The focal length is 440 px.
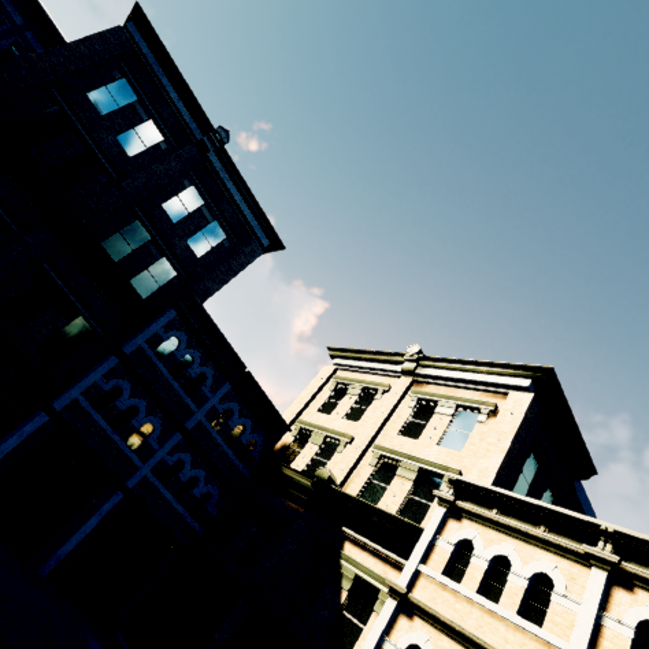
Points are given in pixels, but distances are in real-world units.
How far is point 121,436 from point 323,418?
885cm

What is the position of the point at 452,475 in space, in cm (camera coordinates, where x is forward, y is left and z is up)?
(1396, -378, -445)

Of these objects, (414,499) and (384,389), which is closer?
(414,499)

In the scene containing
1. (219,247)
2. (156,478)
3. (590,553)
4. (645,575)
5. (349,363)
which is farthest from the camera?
(349,363)

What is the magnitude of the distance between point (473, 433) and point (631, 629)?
7004 millimetres

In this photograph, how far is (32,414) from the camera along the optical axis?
14.8m

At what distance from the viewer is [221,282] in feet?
63.1

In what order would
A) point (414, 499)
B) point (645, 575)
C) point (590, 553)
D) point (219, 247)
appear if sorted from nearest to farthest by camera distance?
point (645, 575), point (590, 553), point (414, 499), point (219, 247)

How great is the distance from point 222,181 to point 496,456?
50.4ft

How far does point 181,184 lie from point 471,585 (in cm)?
1711

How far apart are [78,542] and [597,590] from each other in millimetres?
15354

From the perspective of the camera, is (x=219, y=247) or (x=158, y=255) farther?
(x=219, y=247)

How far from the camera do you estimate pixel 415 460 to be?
16.3 metres

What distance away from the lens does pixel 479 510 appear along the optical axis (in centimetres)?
1293

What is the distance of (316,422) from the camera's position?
21021 mm

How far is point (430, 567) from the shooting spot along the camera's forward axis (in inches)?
495

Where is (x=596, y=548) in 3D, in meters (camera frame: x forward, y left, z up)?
(10.81, -6.05, -4.95)

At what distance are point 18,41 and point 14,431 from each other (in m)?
16.3

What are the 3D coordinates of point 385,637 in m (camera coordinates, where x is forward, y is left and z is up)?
(11.71, -1.43, -7.61)

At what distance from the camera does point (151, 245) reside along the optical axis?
56.8ft

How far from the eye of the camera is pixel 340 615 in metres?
13.6

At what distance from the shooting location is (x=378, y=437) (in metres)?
18.4
